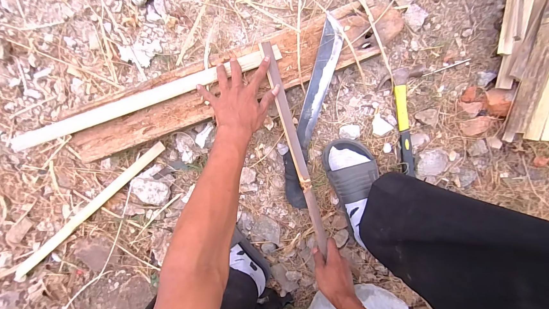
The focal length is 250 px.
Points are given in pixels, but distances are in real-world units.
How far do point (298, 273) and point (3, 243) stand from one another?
77.4cm

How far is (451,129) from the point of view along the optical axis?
0.54 m

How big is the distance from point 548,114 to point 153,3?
82.0 cm

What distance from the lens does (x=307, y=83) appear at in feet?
1.64

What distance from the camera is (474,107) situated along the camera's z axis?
0.52 metres

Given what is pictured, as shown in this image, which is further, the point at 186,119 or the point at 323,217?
the point at 323,217

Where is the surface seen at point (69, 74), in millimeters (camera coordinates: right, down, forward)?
(-458, -180, 554)

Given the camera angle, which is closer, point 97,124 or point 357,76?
point 97,124

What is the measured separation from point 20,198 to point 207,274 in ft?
2.19

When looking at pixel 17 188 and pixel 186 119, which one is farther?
pixel 17 188

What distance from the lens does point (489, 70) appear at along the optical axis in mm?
518

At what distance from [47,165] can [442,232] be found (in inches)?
31.73

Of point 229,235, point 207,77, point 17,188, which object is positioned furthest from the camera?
point 17,188

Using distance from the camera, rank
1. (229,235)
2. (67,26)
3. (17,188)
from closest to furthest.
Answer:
(229,235) < (67,26) < (17,188)

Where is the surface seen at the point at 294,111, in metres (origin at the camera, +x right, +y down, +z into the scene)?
(0.045, -0.096, 0.547)

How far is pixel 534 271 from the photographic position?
0.23 m

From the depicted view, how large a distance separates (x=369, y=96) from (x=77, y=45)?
0.66 m

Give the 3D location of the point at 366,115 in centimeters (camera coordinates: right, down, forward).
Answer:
(20.4, -8.6, 54.9)

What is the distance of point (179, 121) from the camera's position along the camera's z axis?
50.4 cm

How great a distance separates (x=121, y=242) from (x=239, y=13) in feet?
1.97

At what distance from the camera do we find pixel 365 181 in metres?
0.51

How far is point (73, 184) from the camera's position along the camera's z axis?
59.8 centimetres

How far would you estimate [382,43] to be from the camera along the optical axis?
49.9cm
